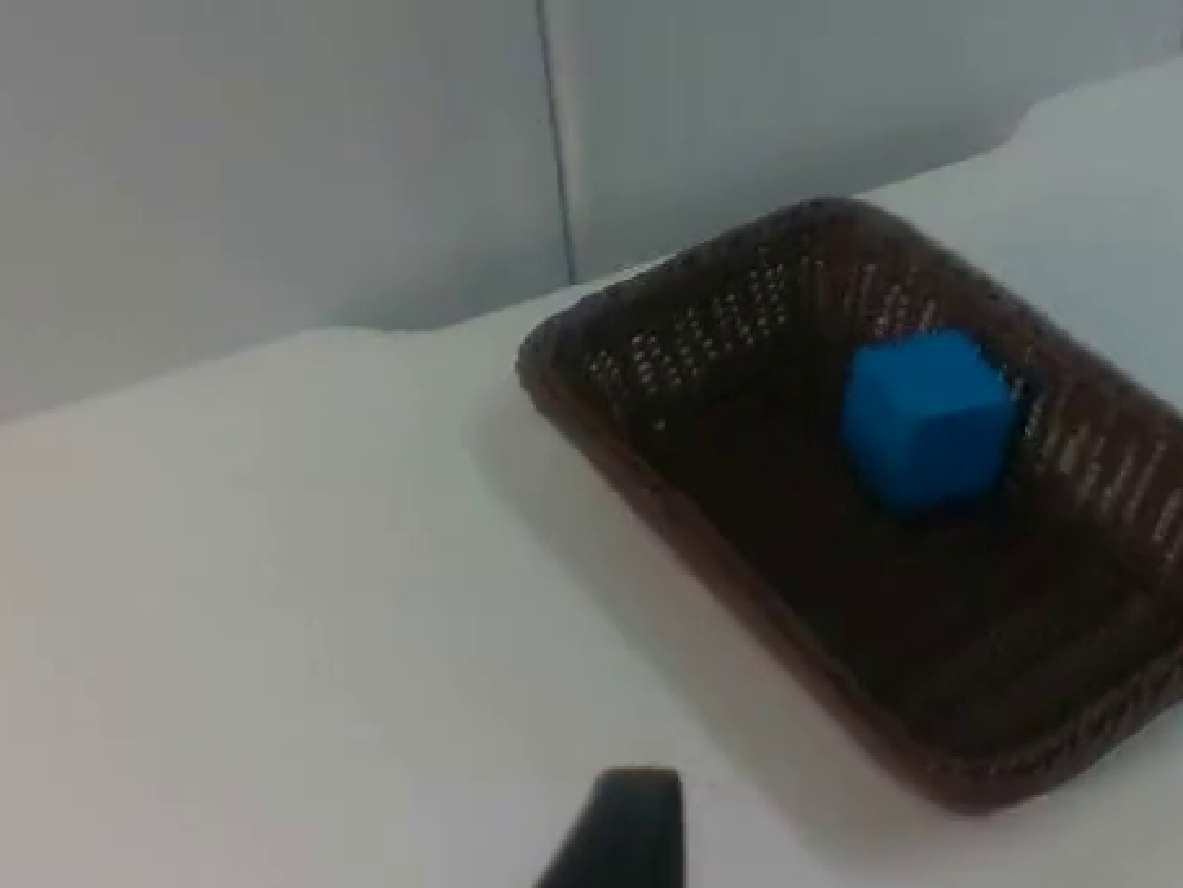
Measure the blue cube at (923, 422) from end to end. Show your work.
Physical span ≈ 7.3 cm
Endpoints: (846, 438), (1016, 404)
Span in pixels = sqrt((1016 - 846)^2 + (438 - 404)^2) = 173 px
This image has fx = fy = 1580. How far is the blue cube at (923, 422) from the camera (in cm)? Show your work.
Distance = focal length * physical span / span in pixels = 1580 * 7.3 / 173 = 66.7 cm
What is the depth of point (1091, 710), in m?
0.51
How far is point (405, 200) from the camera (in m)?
0.75
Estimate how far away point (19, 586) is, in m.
0.65
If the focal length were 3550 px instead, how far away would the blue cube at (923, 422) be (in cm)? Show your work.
Distance = focal length * physical span / span in pixels = 3550 * 7.3 / 173 = 149.8 cm
